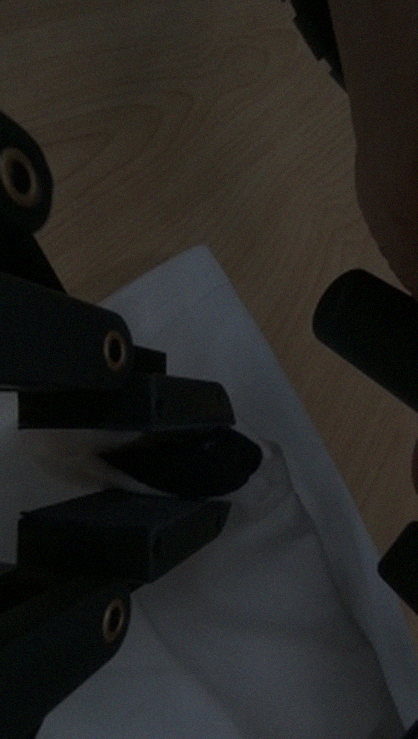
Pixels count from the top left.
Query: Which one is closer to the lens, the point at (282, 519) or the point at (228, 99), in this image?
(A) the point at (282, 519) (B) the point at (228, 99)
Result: (A) the point at (282, 519)
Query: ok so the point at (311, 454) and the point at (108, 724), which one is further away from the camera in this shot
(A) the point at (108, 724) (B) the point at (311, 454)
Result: (B) the point at (311, 454)
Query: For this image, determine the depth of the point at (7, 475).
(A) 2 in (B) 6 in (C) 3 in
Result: (B) 6 in
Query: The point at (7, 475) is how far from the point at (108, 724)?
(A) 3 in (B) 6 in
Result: (A) 3 in
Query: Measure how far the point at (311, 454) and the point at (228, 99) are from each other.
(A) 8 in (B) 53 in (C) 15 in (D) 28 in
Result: (A) 8 in
